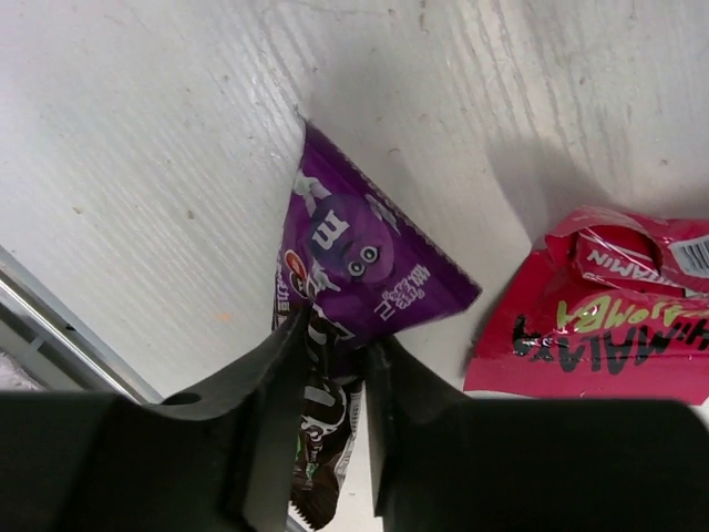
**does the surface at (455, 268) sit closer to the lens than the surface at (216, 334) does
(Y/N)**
Y

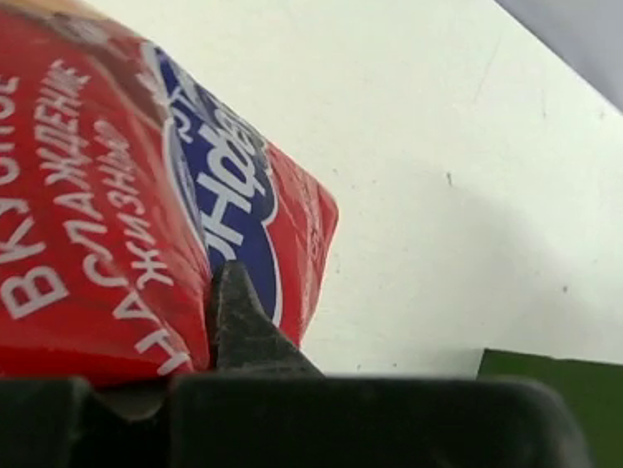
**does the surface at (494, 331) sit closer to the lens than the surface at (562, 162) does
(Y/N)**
Y

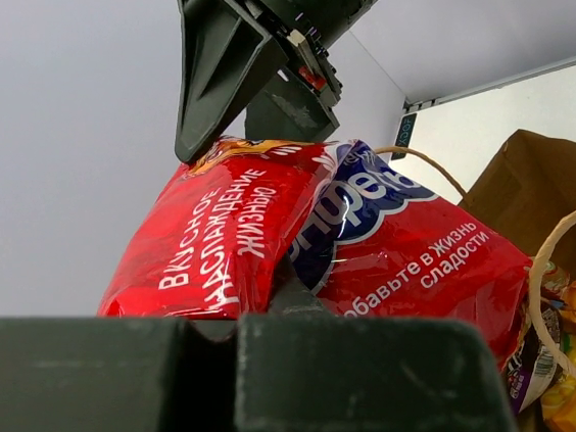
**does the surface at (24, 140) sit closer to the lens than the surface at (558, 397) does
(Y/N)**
N

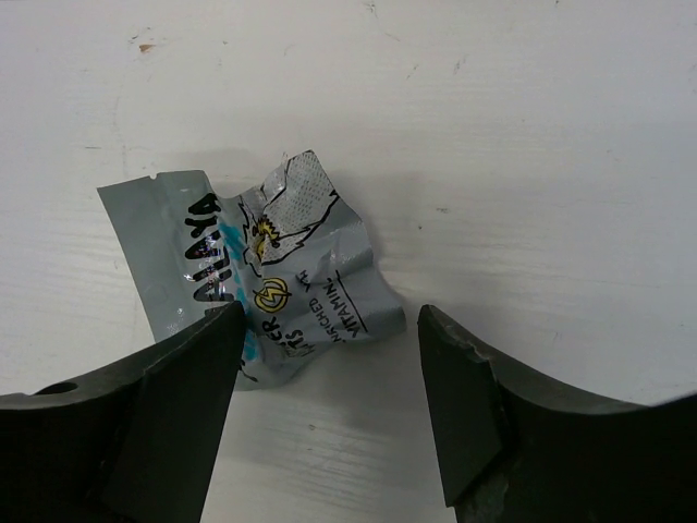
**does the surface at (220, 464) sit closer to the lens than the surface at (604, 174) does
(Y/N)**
N

